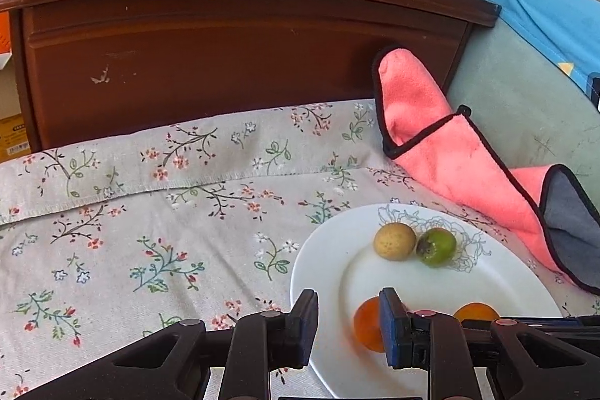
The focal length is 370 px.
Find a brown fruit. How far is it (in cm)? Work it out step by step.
Position in the image: (393, 241)
Edges: (374, 236), (414, 247)
Apparent size = √((414 - 374)² + (247 - 236)²) = 41 px
Physical size ≈ 2.9 cm
Distance from the camera = focal length · physical size / apparent size = 370 · 2.9 / 41 = 26.2 cm
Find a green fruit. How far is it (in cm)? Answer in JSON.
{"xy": [437, 246], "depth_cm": 25.3}
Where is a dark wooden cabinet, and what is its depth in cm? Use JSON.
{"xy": [227, 54], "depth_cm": 26.4}
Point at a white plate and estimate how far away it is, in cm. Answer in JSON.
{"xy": [475, 277], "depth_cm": 27.3}
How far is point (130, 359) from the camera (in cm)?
7.3
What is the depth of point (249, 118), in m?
0.286
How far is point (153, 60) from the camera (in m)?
0.233
